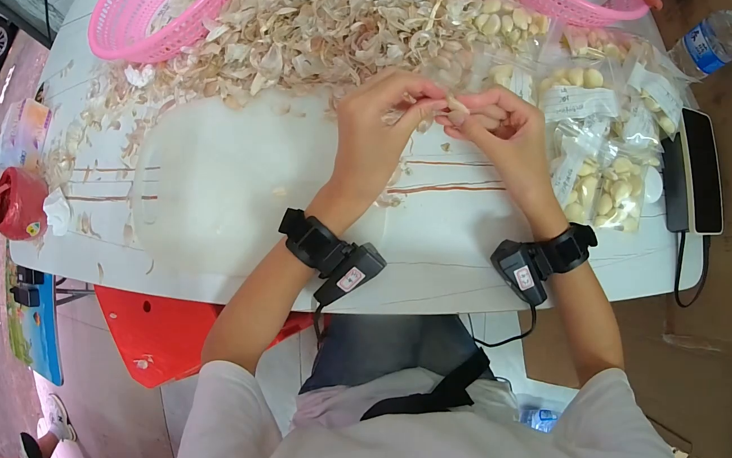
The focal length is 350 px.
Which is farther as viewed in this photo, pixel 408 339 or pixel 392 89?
pixel 408 339

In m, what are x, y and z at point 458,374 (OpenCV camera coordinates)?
(0.125, 0.202, 0.435)

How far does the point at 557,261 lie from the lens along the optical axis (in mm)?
285

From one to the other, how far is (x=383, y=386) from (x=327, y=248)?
0.814 ft

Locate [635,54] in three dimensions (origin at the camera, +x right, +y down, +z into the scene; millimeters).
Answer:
(324, -208, 281)

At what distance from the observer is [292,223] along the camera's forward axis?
0.927ft

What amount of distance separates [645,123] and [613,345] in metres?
0.254

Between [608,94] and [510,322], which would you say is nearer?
[608,94]

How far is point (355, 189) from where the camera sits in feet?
0.936

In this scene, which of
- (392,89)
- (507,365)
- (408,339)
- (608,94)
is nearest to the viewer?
(392,89)

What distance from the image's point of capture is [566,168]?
31.3 cm

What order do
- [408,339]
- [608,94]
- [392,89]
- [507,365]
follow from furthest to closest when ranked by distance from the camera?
1. [507,365]
2. [408,339]
3. [608,94]
4. [392,89]

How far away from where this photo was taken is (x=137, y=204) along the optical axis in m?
0.372

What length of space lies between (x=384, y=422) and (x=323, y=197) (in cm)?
23.5

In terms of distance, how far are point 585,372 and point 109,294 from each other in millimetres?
861

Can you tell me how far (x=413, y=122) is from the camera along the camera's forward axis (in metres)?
0.270

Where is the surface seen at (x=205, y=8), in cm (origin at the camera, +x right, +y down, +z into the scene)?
(-19.4, -25.3, 31.2)

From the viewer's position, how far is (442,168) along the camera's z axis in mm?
357

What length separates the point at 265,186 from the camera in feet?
1.169

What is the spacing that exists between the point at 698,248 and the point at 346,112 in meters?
0.487

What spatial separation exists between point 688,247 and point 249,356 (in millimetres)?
562

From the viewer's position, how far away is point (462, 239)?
1.141 ft

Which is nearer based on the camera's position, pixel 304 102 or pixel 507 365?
pixel 304 102
